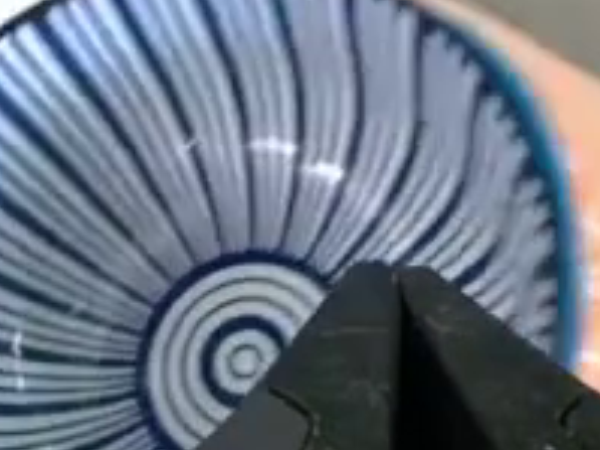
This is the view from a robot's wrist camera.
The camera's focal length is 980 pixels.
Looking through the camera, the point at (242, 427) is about 7.0 cm away.
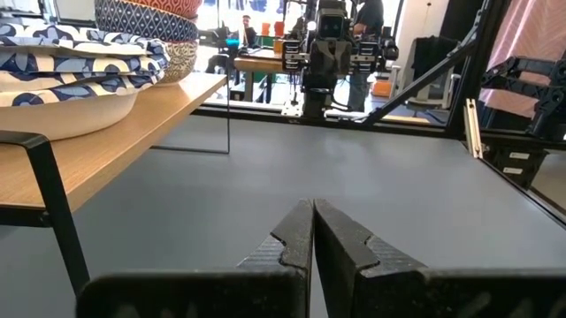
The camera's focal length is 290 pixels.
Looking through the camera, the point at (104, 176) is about 17.4 cm away.
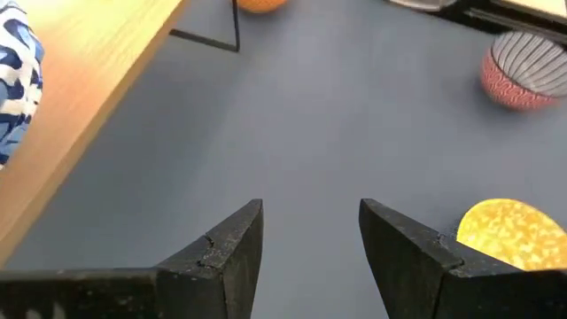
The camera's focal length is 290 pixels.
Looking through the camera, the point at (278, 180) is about 34.7 cm away.
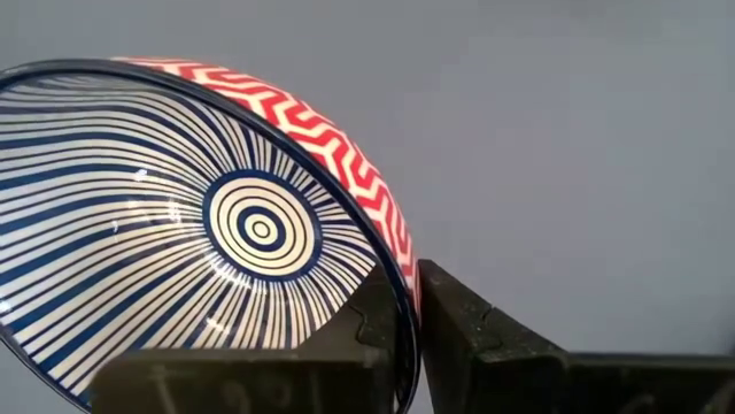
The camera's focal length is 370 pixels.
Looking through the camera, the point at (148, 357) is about 3.5 cm away.
